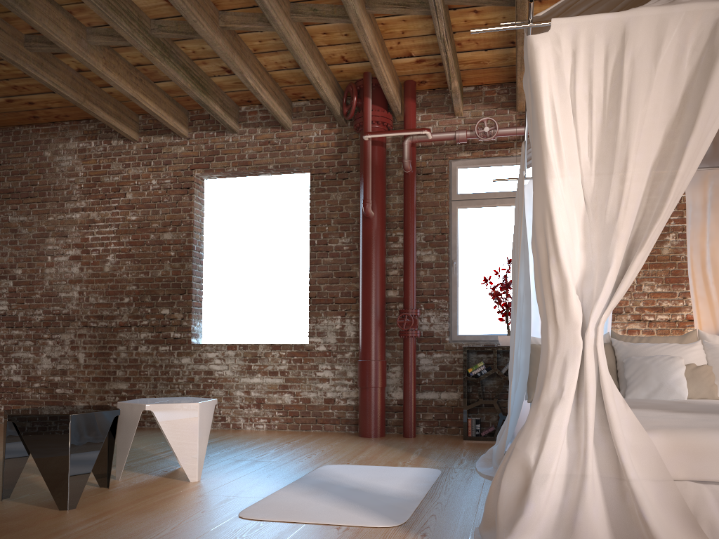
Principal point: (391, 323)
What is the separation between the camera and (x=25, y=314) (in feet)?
22.7

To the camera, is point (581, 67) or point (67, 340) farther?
point (67, 340)

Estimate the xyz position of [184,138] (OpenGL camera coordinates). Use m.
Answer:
(-2.21, 1.97, -6.62)

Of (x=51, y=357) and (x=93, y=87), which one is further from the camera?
(x=51, y=357)

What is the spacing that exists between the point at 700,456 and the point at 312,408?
4324 millimetres

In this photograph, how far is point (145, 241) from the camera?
666cm

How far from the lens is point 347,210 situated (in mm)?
6216

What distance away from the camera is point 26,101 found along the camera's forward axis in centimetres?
642

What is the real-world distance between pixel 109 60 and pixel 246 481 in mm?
3901

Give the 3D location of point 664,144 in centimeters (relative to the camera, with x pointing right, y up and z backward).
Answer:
(104, 68, -235)

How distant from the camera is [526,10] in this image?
4.33 meters

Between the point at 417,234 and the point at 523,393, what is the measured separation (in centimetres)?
242

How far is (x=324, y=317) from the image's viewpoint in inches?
245

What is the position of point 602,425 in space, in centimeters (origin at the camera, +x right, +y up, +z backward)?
(82, -39, -238)

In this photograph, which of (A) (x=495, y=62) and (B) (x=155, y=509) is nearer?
(B) (x=155, y=509)

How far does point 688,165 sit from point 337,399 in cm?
440

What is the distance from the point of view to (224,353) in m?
6.42

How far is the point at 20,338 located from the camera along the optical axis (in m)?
6.92

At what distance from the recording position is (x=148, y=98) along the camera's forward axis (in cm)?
590

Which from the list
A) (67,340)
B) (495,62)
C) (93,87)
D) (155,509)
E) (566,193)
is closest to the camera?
(566,193)

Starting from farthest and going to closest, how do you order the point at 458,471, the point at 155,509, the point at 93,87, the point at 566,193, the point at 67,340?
the point at 67,340, the point at 93,87, the point at 458,471, the point at 155,509, the point at 566,193

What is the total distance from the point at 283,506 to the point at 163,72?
14.7 ft

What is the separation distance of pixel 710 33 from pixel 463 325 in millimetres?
3914
